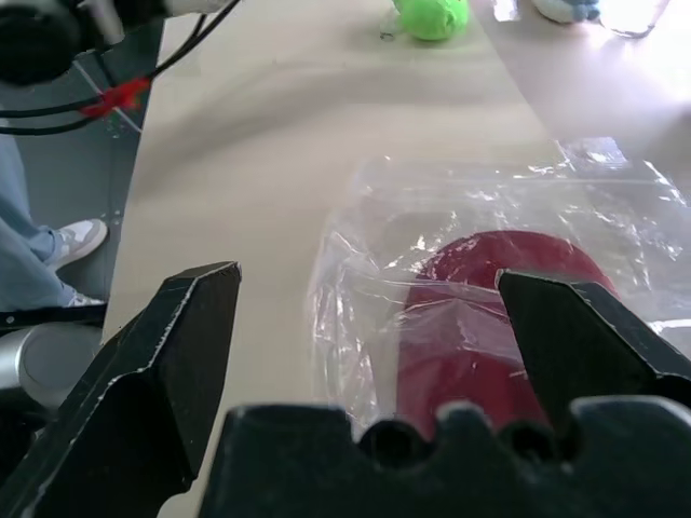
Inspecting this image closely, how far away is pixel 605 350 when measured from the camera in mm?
66

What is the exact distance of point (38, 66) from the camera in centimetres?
28.3

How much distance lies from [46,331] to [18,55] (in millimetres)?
249

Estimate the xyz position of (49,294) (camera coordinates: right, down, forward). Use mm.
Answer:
(-668, 82, 970)

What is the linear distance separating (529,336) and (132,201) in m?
0.32

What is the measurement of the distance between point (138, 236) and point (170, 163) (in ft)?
0.25

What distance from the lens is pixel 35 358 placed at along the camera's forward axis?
1.255ft

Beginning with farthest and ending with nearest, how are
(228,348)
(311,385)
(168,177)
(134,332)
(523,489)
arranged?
(168,177) → (311,385) → (228,348) → (134,332) → (523,489)

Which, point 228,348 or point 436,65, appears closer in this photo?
point 228,348

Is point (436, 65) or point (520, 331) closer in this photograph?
point (520, 331)

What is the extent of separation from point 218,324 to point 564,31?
52.9 cm

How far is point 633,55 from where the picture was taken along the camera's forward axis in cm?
42.9

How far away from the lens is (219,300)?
8.7 cm

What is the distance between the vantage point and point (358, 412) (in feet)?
0.73

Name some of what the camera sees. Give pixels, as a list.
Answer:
- cap [490, 292]

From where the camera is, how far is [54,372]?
0.39 metres

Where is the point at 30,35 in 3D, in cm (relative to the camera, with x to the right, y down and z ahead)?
(-19.7, -14.2, 27.0)

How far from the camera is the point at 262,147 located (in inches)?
13.96
